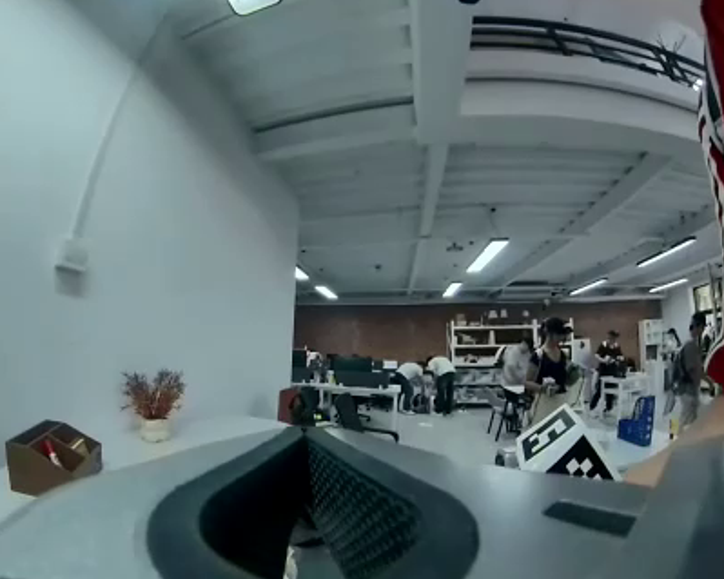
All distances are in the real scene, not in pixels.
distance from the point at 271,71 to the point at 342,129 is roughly 1.9 ft
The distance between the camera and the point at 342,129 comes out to 5.6 ft.
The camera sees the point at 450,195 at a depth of 9.1 ft.
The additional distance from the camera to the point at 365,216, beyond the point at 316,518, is 10.4 ft.
